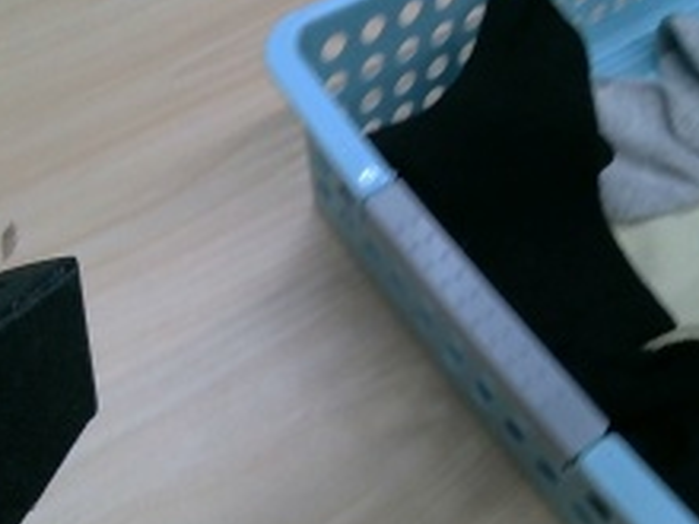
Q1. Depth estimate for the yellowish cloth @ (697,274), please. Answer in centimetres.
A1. 25.1 cm

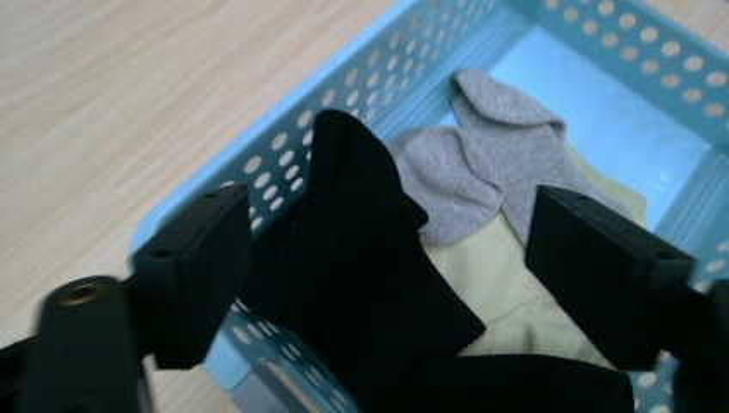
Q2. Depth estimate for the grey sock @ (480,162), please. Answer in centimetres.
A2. 22.2 cm

